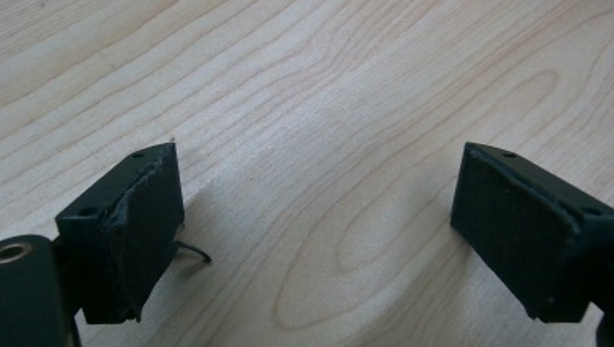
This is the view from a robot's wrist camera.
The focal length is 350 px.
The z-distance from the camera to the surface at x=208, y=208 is 101mm.
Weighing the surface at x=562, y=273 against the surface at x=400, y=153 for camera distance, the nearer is the surface at x=562, y=273.
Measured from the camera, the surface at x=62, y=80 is 117mm away.
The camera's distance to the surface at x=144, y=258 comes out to 72mm.
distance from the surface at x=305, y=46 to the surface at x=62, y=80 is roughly 86mm
